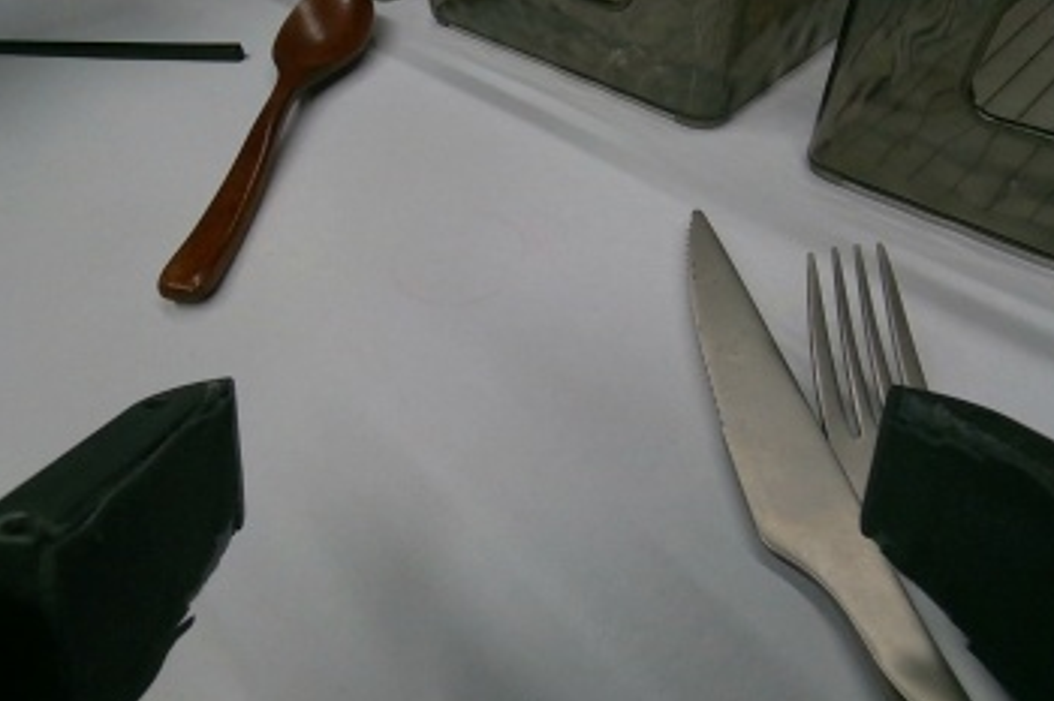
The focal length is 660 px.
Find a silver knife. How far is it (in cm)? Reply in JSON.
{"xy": [802, 500], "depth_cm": 12.9}
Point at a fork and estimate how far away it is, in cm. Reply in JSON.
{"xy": [850, 389], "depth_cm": 14.6}
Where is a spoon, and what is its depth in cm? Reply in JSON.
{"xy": [323, 37], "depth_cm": 25.9}
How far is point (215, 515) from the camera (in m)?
0.076
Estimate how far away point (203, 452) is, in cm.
7.3
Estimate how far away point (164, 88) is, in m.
0.279
